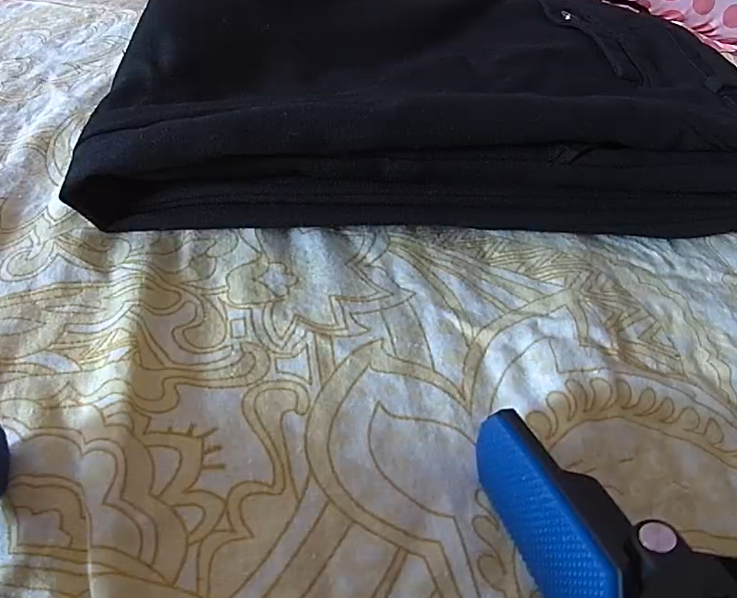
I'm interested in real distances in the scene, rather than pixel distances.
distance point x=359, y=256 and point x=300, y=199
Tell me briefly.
approx 2.3cm

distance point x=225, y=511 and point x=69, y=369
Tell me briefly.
approx 5.1cm

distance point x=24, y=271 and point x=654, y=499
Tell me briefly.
approx 17.5cm

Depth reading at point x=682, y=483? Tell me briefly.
Depth: 12.1cm.

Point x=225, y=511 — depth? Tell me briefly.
10.3cm.

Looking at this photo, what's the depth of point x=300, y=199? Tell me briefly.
Approximately 15.9cm.

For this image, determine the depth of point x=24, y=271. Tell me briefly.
Approximately 13.6cm.

